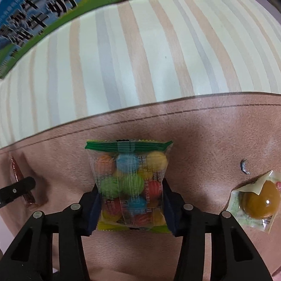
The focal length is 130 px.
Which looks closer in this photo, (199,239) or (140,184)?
(199,239)

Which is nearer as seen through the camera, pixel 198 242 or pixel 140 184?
pixel 198 242

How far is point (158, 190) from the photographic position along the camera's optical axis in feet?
0.30

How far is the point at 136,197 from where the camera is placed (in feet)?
0.30

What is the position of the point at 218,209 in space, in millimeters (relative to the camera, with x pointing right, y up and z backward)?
(85, -71, -111)

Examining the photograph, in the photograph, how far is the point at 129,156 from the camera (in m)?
0.09

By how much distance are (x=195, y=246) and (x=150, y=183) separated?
55 millimetres

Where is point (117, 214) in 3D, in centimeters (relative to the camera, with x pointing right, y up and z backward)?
(-1.7, -5.6, -9.0)

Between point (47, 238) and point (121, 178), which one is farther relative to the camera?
point (121, 178)

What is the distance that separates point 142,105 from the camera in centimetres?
11.1

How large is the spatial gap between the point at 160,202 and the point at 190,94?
9.2 cm

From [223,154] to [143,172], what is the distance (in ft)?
0.26

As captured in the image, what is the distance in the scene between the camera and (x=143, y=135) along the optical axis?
0.374 feet

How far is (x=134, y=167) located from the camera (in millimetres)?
91

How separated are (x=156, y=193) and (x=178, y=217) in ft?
0.09

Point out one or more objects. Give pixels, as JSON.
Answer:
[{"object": "small dark scrap", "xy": [244, 167]}, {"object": "blue-green carton", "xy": [17, 37]}, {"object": "striped cloth", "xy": [132, 65]}, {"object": "jelly cup", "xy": [259, 201]}, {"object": "clear candy bag", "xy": [130, 183]}]

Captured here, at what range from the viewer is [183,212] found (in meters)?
0.07

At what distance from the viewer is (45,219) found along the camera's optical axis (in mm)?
57
